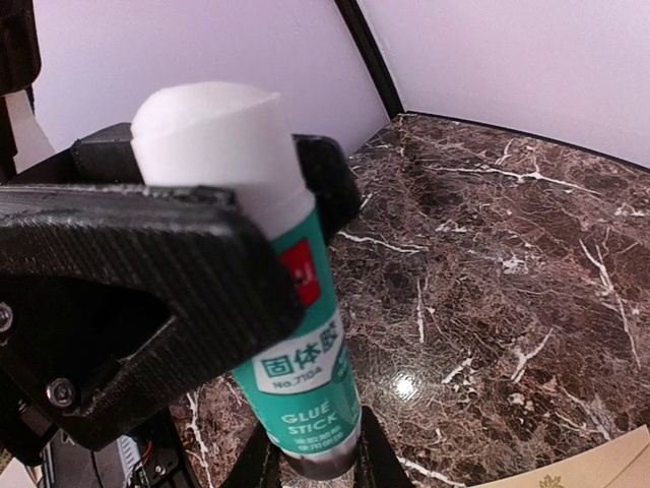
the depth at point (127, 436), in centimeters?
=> Approximately 45.0 cm
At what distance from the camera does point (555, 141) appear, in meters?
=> Approximately 0.448 m
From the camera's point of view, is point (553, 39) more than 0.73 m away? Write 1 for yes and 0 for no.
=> 0
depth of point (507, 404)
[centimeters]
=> Approximately 27.3 cm
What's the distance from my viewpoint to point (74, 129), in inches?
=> Approximately 16.7 in
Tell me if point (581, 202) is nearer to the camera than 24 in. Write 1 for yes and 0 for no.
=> 1
